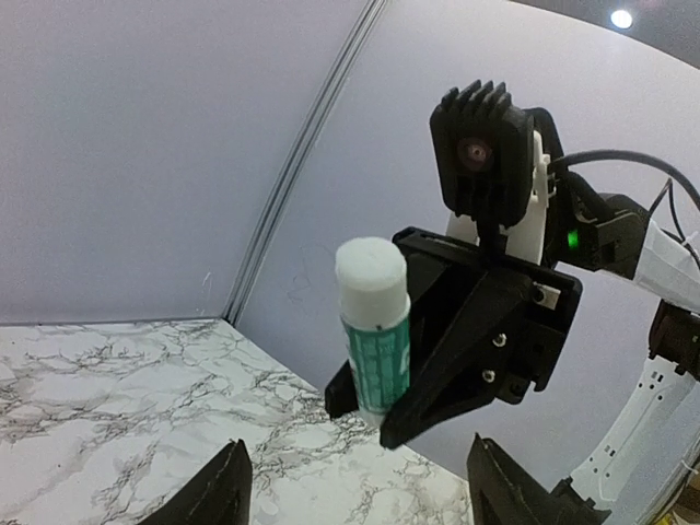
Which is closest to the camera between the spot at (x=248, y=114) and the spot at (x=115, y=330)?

the spot at (x=115, y=330)

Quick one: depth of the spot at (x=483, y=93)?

around 0.116 metres

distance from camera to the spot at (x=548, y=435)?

around 0.562 metres

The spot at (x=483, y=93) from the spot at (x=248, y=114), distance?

around 0.645 metres

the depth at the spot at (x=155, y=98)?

around 0.480 metres

